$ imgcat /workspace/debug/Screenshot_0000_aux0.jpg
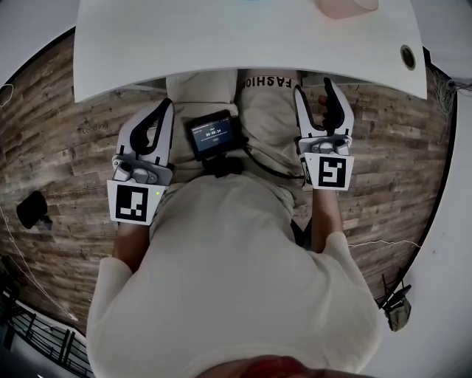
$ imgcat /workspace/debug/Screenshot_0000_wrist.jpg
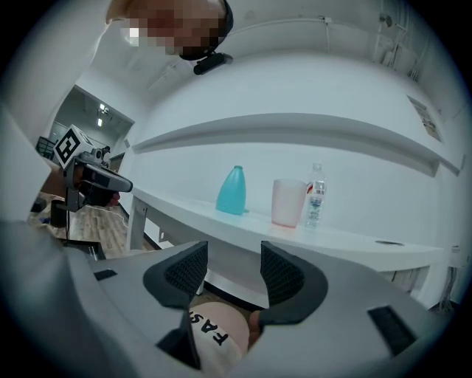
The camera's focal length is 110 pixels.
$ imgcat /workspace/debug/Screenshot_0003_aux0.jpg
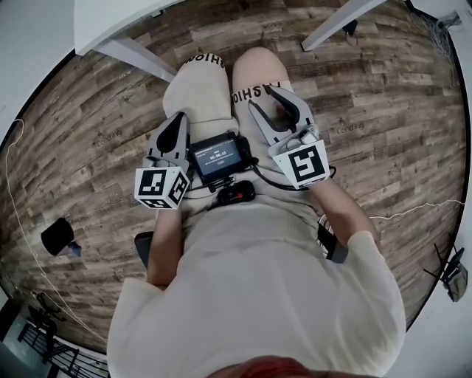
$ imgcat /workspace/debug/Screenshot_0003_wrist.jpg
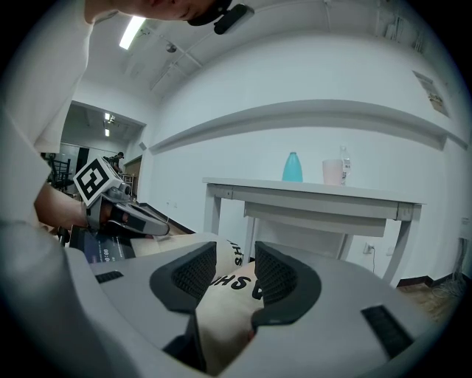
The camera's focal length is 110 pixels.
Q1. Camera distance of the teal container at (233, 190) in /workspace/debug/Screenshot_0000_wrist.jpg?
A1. Around 0.301 m.

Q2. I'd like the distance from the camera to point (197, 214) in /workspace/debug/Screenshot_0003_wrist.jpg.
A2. Looks like 1.386 m.

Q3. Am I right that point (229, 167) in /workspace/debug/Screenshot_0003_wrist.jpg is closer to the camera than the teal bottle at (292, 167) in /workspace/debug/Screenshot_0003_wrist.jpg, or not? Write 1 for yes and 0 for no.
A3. 0

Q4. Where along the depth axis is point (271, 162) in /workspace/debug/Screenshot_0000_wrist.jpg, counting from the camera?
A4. About 0.800 m from the camera.

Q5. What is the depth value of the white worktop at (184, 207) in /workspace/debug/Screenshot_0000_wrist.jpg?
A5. Its depth is about 0.178 m.

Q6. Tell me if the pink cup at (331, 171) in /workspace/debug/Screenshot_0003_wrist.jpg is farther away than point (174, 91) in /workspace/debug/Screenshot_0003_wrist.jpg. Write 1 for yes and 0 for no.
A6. 0

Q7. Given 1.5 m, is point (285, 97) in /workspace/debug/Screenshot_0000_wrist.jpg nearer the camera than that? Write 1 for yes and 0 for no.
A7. 1

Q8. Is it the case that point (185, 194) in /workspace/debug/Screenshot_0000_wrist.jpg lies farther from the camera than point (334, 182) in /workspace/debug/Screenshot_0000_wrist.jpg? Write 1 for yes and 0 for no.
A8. 1

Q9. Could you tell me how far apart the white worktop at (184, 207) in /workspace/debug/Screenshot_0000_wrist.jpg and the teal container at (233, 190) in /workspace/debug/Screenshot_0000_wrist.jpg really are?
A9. Just about 0.151 m.

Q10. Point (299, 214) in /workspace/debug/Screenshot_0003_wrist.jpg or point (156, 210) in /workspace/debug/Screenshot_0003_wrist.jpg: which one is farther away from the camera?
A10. It's point (156, 210) in /workspace/debug/Screenshot_0003_wrist.jpg.

